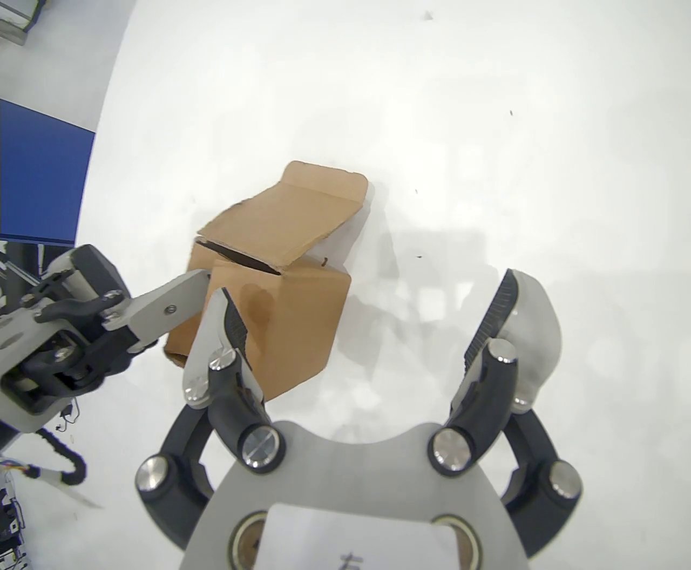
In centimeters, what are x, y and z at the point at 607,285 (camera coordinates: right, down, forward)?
(14.0, 0.4, 14.2)

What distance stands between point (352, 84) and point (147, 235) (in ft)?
0.95

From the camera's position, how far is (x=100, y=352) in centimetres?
10.8

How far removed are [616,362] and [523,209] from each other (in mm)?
99

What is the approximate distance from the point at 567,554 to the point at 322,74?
1.261ft

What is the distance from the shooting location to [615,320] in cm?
14.0

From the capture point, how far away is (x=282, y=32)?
0.24m

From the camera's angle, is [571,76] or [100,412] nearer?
[571,76]

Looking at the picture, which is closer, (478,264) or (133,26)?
(478,264)

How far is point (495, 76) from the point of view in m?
0.17

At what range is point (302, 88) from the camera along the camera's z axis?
8.92 inches

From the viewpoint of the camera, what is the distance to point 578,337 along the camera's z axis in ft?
0.48

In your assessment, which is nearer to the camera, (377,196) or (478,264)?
(478,264)

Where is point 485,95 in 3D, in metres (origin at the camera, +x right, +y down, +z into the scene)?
(0.086, -0.122, 0.170)

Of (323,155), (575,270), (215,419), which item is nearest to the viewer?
(215,419)

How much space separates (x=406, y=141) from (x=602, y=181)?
12.1 cm

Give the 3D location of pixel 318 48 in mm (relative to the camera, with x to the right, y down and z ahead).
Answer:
(-34, -205, 222)

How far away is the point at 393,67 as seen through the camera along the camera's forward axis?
0.641 ft

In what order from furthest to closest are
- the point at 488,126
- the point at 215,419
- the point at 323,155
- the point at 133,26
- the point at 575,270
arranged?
1. the point at 133,26
2. the point at 323,155
3. the point at 488,126
4. the point at 575,270
5. the point at 215,419

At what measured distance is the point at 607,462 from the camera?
0.449 feet

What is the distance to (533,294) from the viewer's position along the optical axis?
0.09 meters

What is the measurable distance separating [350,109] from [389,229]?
0.11 meters

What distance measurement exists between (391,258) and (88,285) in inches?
8.59
